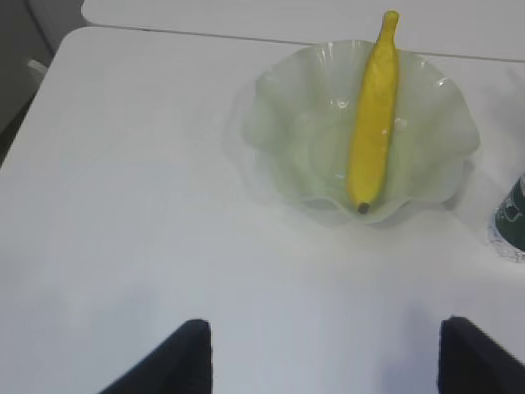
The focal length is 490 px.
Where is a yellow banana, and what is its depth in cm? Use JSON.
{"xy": [375, 107], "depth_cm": 48.2}
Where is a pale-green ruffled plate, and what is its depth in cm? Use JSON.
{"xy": [298, 125], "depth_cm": 50.9}
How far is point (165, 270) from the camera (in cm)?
42.8
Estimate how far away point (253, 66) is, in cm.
56.5
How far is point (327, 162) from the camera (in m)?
0.497
